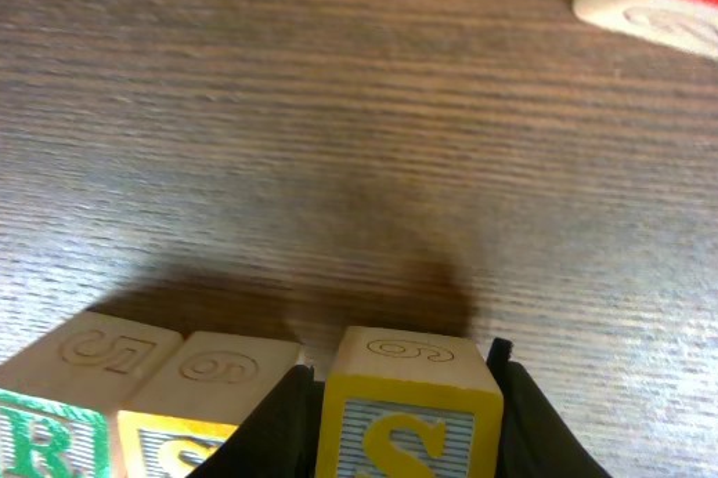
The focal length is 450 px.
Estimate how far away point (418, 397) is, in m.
0.07
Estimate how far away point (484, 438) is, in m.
0.07
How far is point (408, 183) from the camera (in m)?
0.10
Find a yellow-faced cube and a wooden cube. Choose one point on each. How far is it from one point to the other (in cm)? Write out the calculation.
Yellow-faced cube: at (187, 409), depth ~ 8.8 cm
Wooden cube: at (412, 408), depth ~ 7.2 cm
Offset in the image plane ~ 4.4 cm
Depth offset = 8.8 - 7.2 = 1.6 cm
Total distance = sqrt(offset in the image plane**2 + depth offset**2) = sqrt(4.4**2 + 1.6**2) = 4.7 cm
